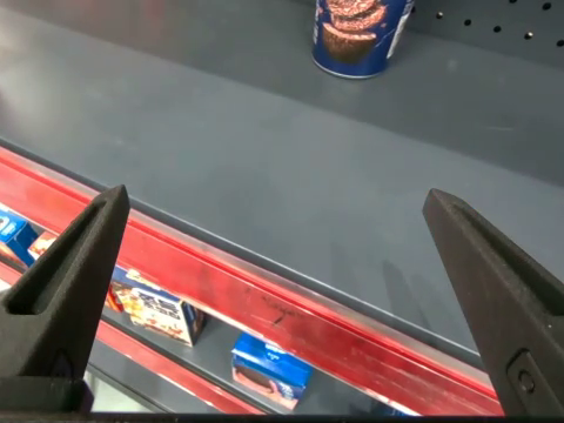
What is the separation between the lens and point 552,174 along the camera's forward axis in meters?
0.273

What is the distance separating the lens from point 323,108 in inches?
11.66

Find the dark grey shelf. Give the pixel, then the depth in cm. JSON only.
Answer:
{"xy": [289, 163], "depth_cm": 26.0}

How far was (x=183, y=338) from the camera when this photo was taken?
0.551m

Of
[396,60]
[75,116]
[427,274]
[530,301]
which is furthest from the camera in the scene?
[396,60]

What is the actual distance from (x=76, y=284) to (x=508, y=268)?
0.099 metres

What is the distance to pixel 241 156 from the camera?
0.855 feet

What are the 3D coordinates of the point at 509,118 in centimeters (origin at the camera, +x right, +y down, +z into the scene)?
(17.3, -7.1, 30.5)

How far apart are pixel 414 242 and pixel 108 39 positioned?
1.019 ft

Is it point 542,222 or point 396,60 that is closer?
point 542,222

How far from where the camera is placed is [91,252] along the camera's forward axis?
0.291 feet

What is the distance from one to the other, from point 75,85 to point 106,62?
0.036 meters

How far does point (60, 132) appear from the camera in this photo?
264 millimetres

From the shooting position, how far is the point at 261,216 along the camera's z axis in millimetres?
233

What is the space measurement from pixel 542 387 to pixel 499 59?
1.151 feet

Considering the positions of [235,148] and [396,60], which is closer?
[235,148]

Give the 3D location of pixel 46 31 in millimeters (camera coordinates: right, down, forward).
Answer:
(-220, -169, 340)

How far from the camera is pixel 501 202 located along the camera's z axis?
255 mm
